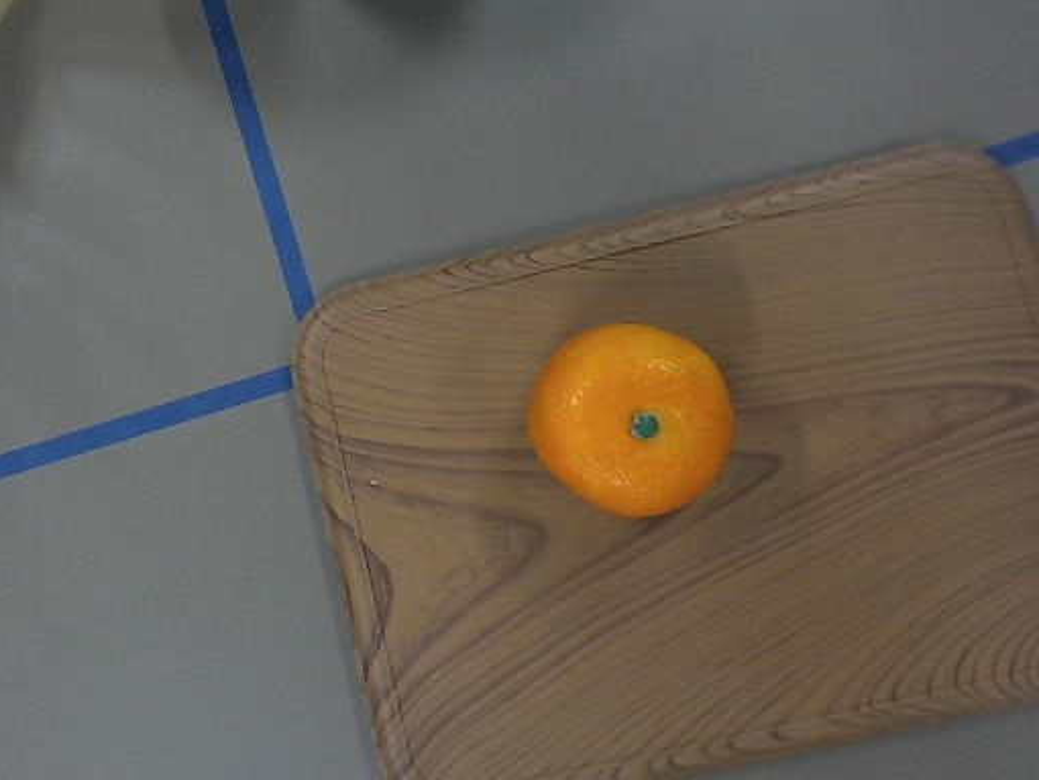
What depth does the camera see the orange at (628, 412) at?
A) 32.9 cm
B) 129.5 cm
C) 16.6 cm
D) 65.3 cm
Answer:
A)
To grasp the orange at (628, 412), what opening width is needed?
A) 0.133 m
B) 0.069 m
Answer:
B)
